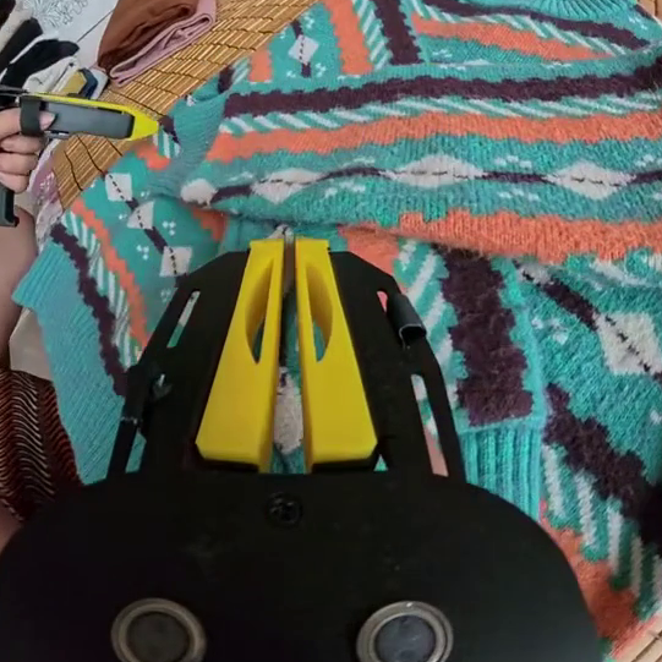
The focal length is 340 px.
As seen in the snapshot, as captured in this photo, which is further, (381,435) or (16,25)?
(16,25)

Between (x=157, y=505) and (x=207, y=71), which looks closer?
(x=157, y=505)

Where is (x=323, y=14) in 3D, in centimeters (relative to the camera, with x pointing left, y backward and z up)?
(-0.4, -24.3, 30.7)

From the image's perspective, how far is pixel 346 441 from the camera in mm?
69

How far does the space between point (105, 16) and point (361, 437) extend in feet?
4.42

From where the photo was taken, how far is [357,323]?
3.51 inches

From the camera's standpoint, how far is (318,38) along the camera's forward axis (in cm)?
24.6

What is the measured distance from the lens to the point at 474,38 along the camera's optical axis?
0.670 feet

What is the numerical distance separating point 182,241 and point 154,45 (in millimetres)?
514

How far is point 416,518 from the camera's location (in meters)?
0.05

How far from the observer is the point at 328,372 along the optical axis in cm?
7.9

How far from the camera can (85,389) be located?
21.3 cm

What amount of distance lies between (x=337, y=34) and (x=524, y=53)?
0.17 meters

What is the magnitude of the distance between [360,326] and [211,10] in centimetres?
65.7

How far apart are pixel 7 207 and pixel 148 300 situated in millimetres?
187

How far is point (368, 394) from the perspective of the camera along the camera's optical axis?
76 millimetres

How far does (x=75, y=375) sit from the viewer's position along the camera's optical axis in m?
0.22

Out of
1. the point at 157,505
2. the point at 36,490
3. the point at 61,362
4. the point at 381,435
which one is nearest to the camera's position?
the point at 157,505

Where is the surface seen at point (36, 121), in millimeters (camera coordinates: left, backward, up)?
(229, -166, 149)

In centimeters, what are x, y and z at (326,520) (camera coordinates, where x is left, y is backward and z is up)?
(0.0, -5.2, -3.0)

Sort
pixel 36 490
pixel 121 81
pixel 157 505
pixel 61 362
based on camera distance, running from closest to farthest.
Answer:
1. pixel 157 505
2. pixel 61 362
3. pixel 36 490
4. pixel 121 81

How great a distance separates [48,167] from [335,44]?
60.2 centimetres

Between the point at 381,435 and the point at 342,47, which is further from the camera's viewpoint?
the point at 342,47
